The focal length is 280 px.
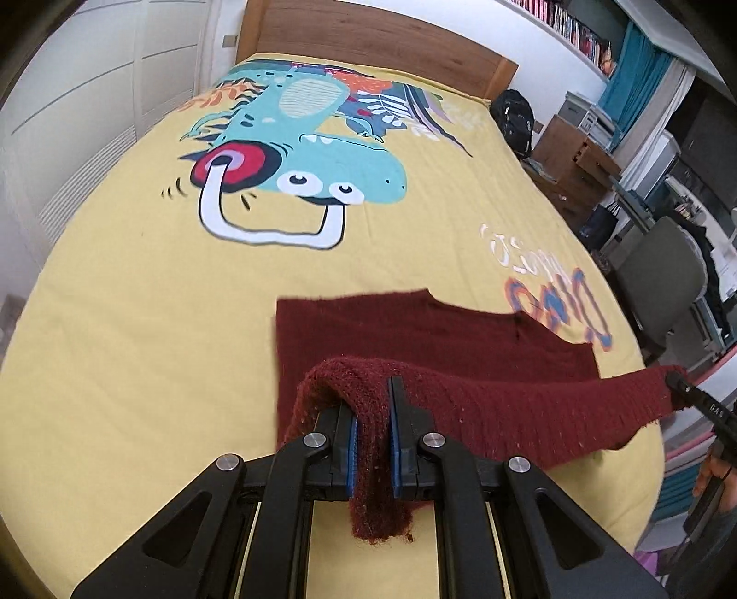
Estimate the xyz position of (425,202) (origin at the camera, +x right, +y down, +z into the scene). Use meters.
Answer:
(0.110, -0.230, 0.557)

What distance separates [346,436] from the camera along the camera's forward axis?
82 mm

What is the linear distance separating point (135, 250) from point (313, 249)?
0.29m

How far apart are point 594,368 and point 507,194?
596 millimetres

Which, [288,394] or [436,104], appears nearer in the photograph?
[288,394]

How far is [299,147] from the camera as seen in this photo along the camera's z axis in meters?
0.56

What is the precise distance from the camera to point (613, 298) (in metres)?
0.64

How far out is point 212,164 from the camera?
1.497ft

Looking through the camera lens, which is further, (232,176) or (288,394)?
(232,176)

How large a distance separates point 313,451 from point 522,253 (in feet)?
2.06

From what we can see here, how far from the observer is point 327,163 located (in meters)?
0.55

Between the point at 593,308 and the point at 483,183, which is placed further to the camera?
the point at 483,183

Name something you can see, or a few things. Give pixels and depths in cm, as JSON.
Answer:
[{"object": "yellow bedspread", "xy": [138, 345], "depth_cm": 24.8}]

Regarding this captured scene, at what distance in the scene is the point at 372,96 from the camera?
0.94m

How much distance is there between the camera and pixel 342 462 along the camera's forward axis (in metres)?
0.07

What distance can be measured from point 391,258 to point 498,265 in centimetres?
22.4

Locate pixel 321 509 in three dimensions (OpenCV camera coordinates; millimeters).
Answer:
(-47, 180, 211)

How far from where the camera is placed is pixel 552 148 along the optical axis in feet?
4.70
